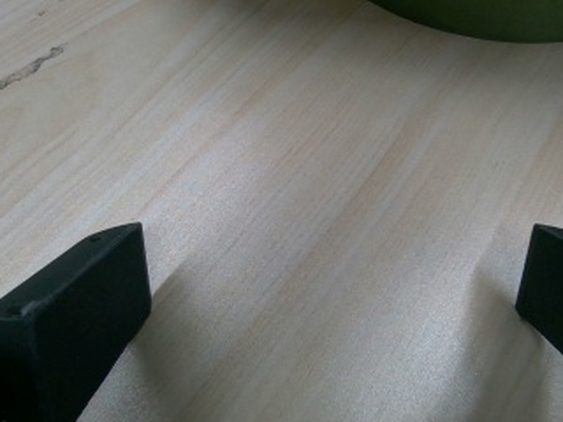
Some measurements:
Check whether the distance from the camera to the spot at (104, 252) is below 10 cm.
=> Yep.
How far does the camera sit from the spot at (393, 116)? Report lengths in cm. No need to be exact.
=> 13 cm.
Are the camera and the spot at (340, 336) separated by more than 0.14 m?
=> Nope.
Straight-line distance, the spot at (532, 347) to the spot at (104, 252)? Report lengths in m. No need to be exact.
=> 0.10 m.
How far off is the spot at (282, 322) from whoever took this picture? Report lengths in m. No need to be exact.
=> 0.10 m.
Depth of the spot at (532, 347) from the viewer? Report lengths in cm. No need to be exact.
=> 9 cm.
